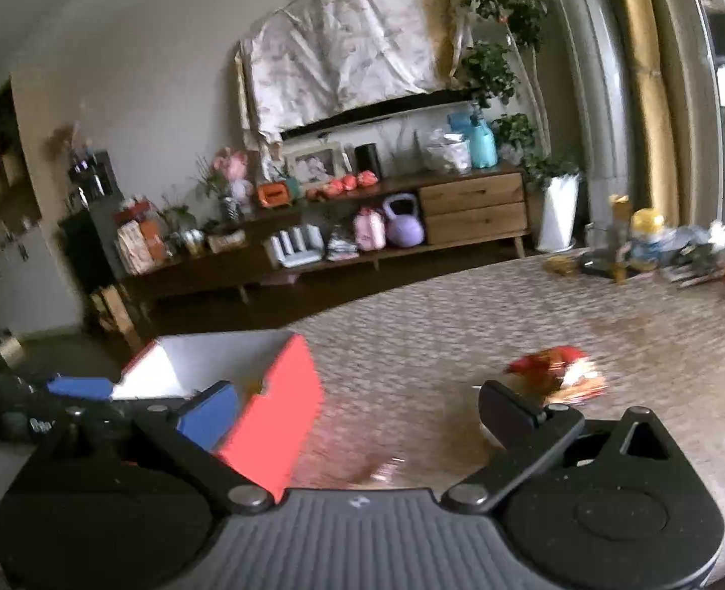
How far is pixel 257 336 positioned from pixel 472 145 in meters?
1.519

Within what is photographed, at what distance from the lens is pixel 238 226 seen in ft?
6.436

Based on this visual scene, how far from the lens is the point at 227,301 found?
2.177 metres

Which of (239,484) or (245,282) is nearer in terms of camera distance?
(239,484)

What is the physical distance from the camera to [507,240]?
195.9cm

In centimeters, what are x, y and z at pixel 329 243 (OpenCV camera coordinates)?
(-16.7, -26.4, 191.0)

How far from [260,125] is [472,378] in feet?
5.712

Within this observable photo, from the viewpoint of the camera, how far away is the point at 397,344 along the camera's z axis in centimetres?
58.0

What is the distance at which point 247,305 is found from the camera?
6.781 ft

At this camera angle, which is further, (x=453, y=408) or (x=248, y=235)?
(x=248, y=235)

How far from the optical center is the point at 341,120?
6.007ft

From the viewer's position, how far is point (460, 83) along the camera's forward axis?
1.572 metres

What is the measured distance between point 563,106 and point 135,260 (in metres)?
2.631

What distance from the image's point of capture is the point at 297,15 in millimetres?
1539

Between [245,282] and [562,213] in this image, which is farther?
[245,282]

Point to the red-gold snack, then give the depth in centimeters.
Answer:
[553,372], 35.6 centimeters

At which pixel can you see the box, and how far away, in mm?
(271, 411), 383 mm

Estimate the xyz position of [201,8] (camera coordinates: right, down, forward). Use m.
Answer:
(-0.942, -1.686, 1.586)

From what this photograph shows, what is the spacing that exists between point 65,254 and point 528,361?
3.116 metres
